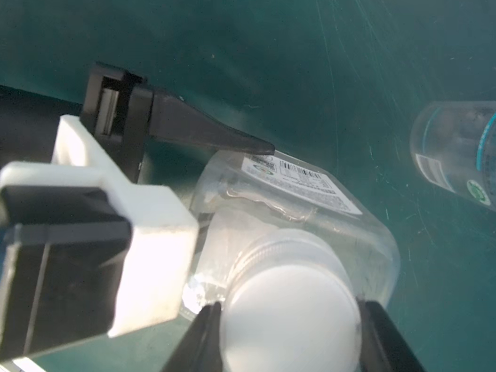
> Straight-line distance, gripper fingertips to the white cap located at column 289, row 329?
11 mm
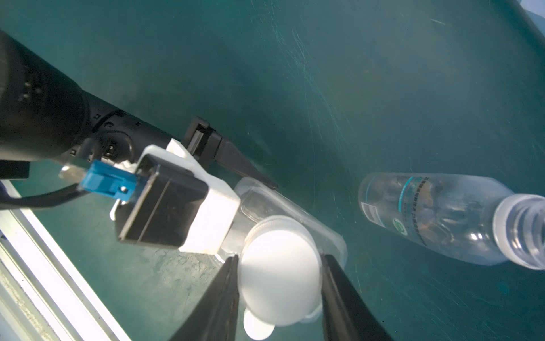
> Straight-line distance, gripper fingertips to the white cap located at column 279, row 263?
13 mm
